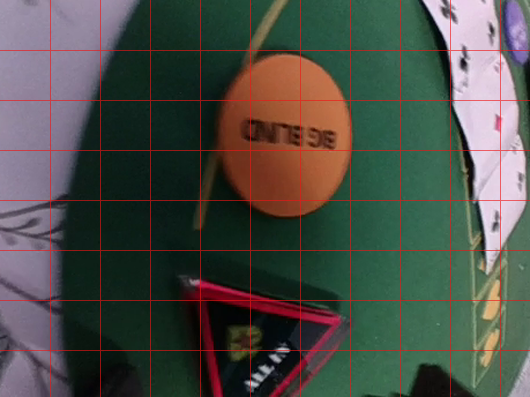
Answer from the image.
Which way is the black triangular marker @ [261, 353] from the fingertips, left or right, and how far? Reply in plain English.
The side offset from the fingertips to the black triangular marker @ [261, 353] works out to 0.2 inches to the left.
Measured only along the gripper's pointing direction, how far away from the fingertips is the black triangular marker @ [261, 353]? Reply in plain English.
The gripper's remaining advance to be level with the black triangular marker @ [261, 353] is 0.7 inches.
